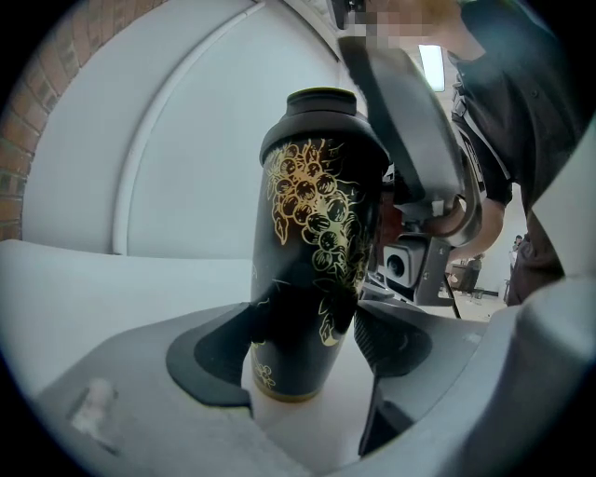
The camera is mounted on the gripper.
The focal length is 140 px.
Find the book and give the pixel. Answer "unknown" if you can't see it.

unknown

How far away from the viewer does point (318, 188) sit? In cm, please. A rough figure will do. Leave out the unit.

7

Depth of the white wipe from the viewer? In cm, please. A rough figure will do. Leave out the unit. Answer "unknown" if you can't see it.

unknown

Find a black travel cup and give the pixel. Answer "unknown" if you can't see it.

(312, 243)

